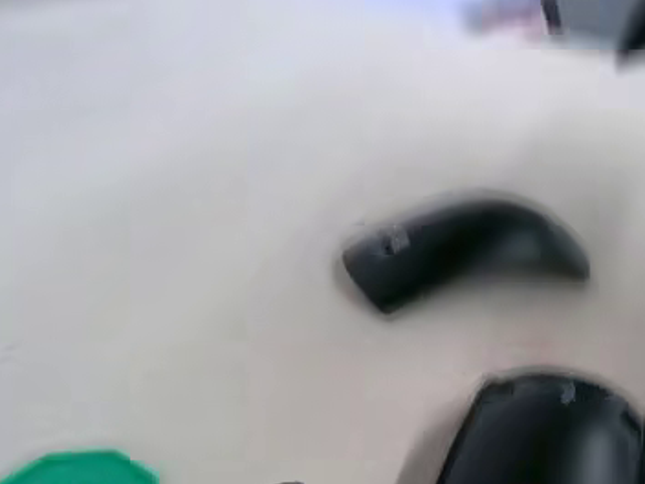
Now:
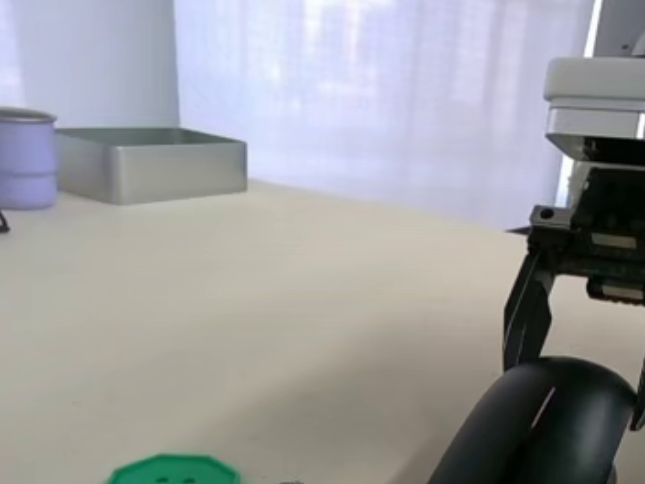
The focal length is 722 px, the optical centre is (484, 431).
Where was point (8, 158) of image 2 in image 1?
out of view
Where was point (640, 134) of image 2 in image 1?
out of view
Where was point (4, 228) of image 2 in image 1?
out of view
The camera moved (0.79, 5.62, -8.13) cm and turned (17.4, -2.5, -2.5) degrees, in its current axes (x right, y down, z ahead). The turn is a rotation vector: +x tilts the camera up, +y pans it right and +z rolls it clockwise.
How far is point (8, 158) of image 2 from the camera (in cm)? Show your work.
In image 1: out of view, so can't triangulate
Depth by eye ≈ 62.8 cm
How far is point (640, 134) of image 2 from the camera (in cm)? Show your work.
In image 1: out of view, so can't triangulate
Depth by eye ≈ 24.8 cm
